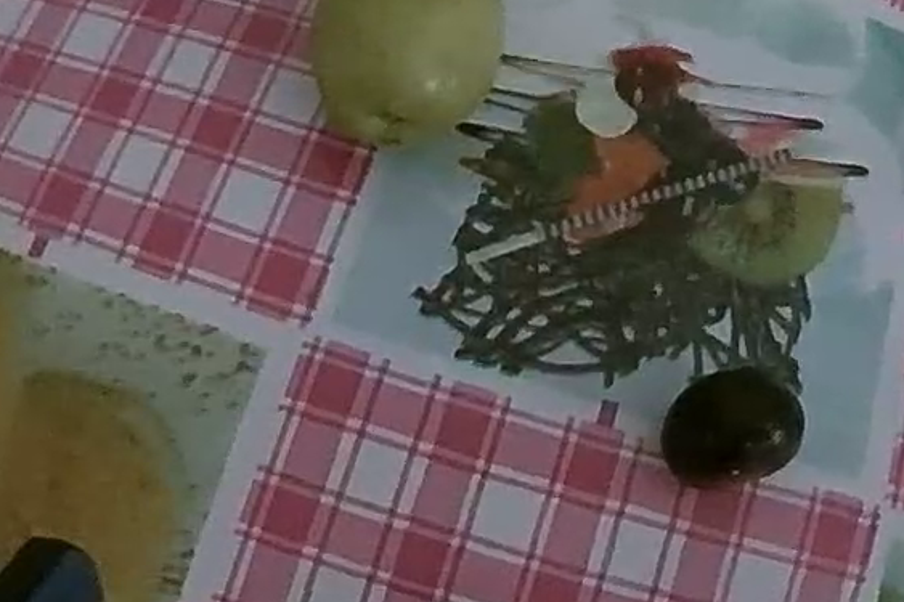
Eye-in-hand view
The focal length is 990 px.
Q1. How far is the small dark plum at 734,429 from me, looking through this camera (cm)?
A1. 17.4 cm.

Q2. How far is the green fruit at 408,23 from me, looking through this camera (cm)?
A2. 18.3 cm.

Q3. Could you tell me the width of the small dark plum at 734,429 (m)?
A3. 0.028 m.

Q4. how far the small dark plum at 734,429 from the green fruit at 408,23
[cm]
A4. 9.7 cm.

